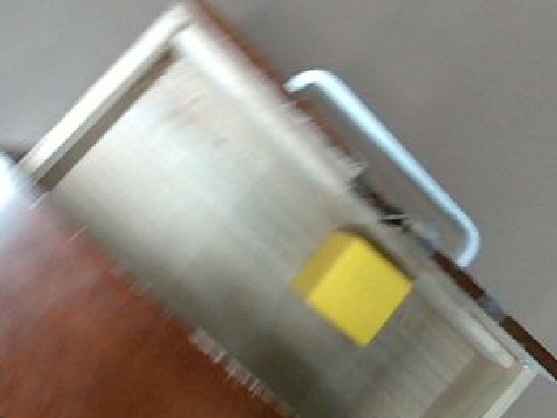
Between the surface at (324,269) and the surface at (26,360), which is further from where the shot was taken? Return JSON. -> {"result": "surface at (324,269)"}
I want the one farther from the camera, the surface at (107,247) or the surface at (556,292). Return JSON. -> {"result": "surface at (556,292)"}
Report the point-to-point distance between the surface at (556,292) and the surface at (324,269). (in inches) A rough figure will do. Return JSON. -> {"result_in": 12}
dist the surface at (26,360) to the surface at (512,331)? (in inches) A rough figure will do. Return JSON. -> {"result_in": 11}
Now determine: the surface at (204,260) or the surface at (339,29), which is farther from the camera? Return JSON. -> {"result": "surface at (339,29)"}
